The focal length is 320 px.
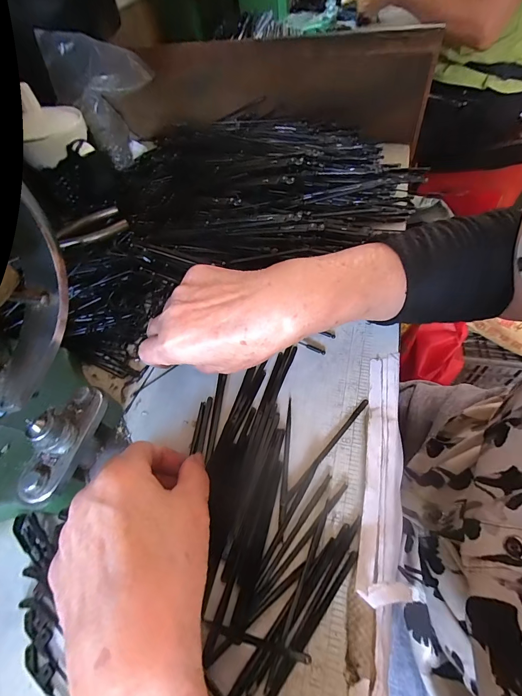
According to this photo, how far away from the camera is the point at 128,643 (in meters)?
0.120

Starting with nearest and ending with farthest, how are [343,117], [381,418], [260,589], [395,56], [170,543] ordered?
[170,543] → [260,589] → [381,418] → [395,56] → [343,117]

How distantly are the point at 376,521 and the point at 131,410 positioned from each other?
0.200 meters

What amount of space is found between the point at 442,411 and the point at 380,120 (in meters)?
0.438

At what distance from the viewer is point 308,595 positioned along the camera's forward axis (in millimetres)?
188

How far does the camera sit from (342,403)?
255 millimetres

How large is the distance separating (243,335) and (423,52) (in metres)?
0.452

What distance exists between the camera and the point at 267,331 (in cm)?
20.8

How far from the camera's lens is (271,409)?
254 mm

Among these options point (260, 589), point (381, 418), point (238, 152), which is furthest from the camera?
point (238, 152)

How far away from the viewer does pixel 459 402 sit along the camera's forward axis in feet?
1.261

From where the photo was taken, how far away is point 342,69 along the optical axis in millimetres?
442

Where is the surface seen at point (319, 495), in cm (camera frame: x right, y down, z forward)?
(3.9, 10.0, 22.0)

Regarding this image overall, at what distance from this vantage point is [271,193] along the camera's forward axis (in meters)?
0.330

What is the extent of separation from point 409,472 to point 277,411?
177mm

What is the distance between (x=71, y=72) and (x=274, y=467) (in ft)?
1.970

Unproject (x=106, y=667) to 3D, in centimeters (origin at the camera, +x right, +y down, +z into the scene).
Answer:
(-5.5, 11.4, 11.6)

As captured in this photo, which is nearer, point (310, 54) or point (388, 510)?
point (388, 510)

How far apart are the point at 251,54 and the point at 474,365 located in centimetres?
79.1

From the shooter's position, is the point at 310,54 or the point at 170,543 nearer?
the point at 170,543

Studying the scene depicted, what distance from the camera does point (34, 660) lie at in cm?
18.4

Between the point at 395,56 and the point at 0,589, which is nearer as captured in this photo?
the point at 0,589

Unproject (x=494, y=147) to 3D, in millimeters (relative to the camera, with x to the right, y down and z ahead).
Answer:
(593, -509, 824)
